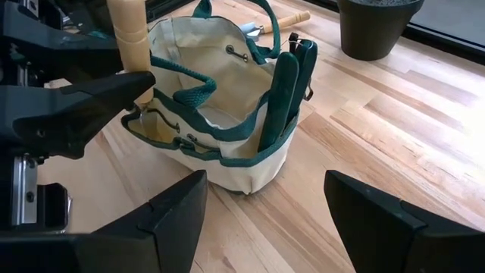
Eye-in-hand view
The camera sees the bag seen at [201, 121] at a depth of 0.194 m.
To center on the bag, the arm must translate left.
